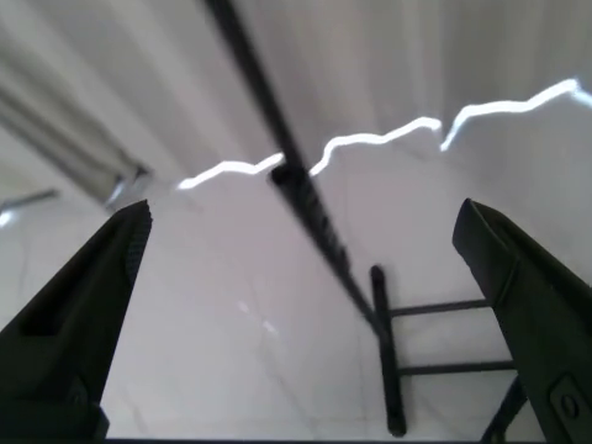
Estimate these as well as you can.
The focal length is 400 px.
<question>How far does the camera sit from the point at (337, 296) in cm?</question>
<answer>110.8</answer>
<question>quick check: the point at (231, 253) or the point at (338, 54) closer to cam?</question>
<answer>point at (338, 54)</answer>
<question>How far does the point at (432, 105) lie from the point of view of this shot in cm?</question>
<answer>120.9</answer>
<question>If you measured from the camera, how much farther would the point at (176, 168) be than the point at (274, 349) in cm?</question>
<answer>30.9</answer>
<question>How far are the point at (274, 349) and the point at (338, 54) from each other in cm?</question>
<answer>80.6</answer>
